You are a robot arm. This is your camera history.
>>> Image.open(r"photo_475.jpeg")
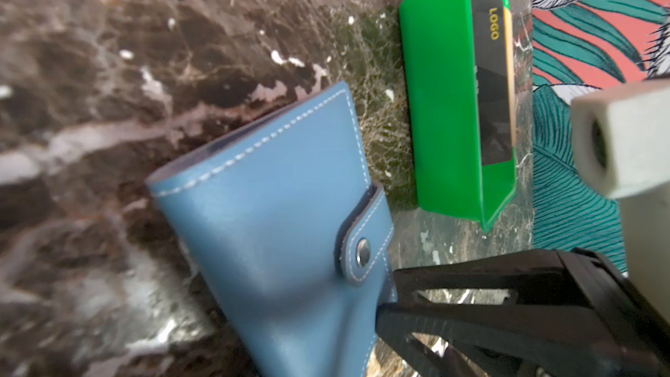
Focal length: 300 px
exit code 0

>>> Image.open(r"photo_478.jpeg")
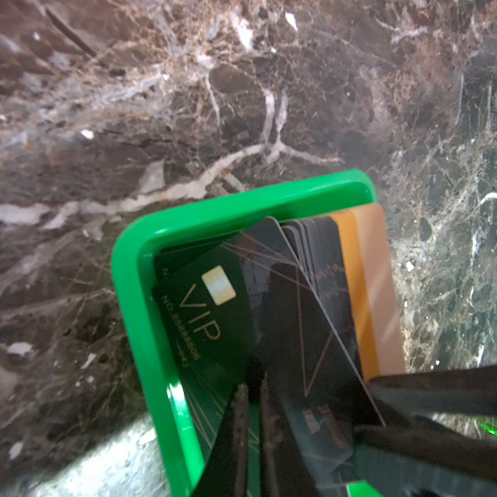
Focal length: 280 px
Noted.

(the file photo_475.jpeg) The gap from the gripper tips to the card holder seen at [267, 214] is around 5.4 centimetres.
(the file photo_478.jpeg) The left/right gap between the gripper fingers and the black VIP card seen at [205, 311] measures 1.5 centimetres to the left.
